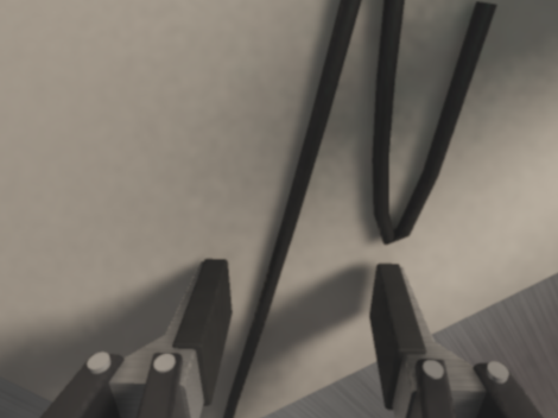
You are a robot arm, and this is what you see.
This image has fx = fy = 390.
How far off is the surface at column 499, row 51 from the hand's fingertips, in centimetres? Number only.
9.2

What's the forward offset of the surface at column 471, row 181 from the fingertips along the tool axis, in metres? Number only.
0.007

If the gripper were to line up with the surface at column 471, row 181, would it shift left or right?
right

